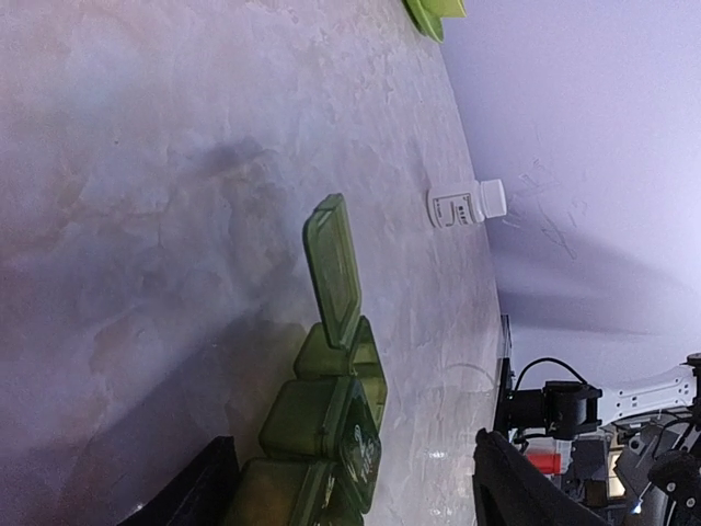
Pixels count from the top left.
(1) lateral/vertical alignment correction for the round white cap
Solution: right by 107 mm / up by 16 mm
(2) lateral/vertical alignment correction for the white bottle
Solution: right by 92 mm / up by 5 mm
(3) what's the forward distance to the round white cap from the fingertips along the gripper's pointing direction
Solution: 210 mm
